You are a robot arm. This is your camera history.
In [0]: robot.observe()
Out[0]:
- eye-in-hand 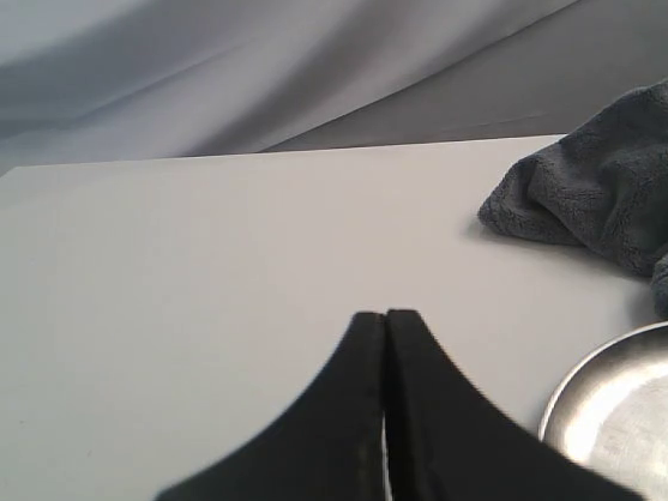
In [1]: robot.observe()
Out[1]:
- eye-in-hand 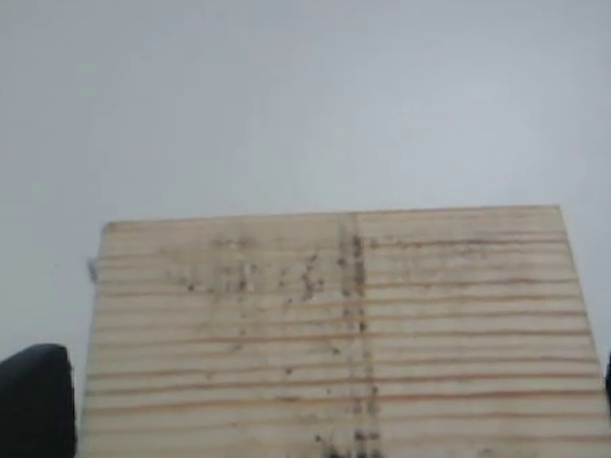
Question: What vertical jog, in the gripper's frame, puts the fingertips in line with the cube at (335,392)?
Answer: Up 1.4 cm.

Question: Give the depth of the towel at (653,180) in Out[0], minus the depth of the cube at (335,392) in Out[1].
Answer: 32.4 cm.

